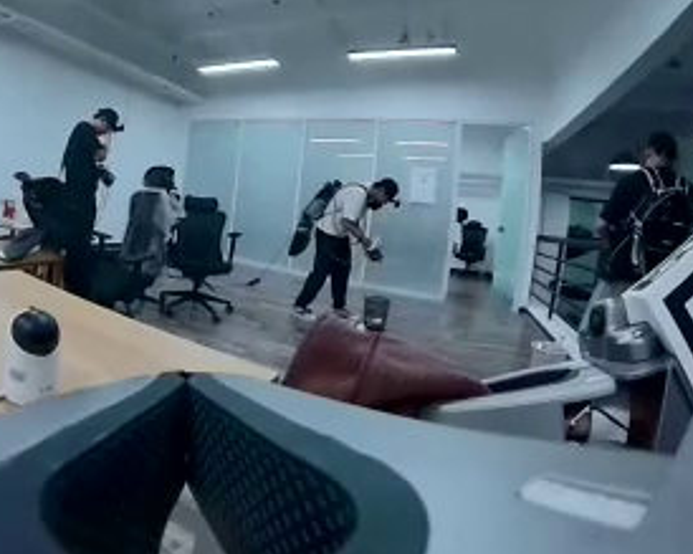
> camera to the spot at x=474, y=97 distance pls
It's roughly 5294 mm from the lens.
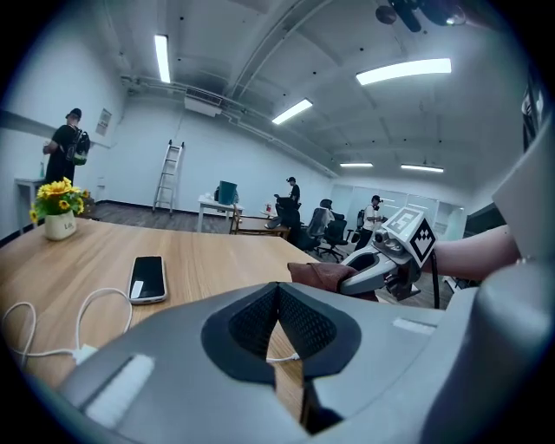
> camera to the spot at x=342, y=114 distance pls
It's roughly 2790 mm from the lens.
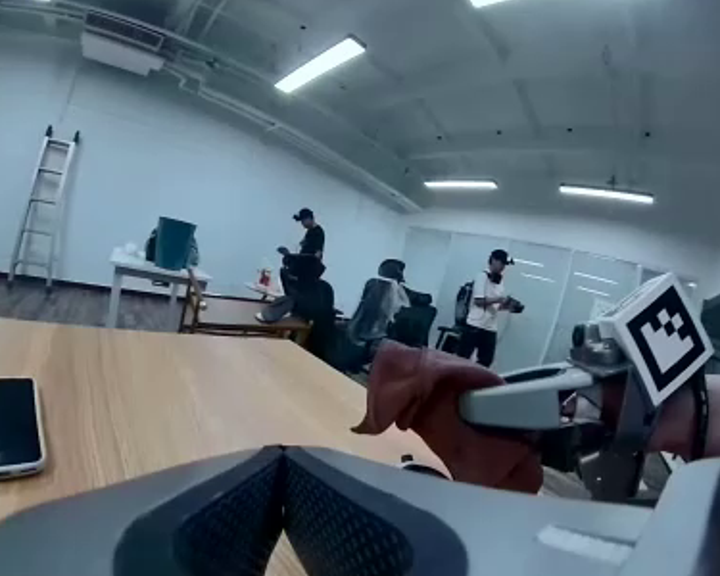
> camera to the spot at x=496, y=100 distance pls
It's roughly 3564 mm from the lens.
